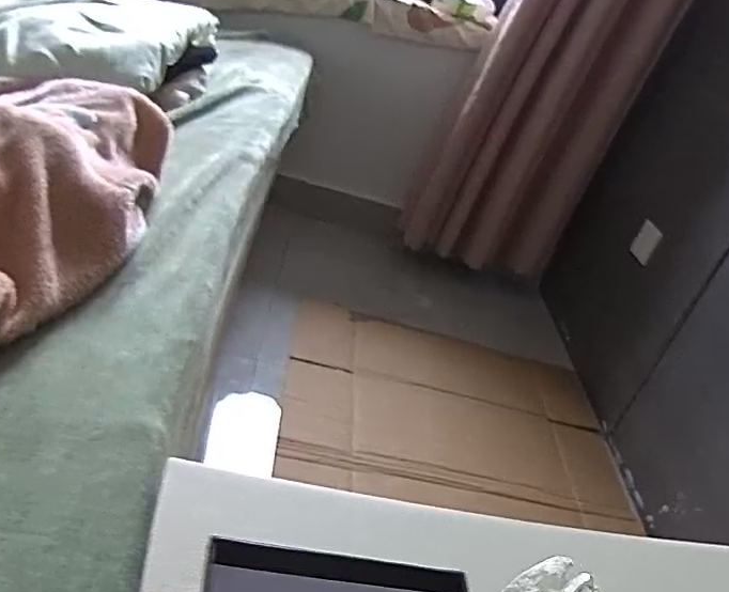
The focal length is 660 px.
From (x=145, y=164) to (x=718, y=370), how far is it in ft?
3.09

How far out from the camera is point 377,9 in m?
1.56

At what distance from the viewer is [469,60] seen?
5.304 feet

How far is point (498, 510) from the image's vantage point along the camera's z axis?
3.325 feet

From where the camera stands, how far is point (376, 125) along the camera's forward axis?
170.7cm

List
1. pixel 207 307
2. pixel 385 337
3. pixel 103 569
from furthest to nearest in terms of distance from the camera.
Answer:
pixel 385 337
pixel 207 307
pixel 103 569

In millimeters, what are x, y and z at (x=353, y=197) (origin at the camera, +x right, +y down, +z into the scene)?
(-38, -272, 1803)

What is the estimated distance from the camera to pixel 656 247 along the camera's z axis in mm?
1328

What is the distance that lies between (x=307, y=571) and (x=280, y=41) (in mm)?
1562

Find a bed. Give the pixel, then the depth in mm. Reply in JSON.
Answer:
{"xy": [19, 580], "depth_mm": 238}

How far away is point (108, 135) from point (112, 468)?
0.34m

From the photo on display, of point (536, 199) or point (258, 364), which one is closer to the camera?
point (258, 364)

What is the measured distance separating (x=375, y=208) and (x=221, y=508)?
1.54 metres

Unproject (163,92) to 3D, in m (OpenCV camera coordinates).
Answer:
(-0.271, -0.275, 0.814)

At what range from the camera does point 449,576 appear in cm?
23.8

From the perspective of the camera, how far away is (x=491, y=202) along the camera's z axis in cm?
164.6

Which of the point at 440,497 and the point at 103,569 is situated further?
the point at 440,497

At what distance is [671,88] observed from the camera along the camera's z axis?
1472mm
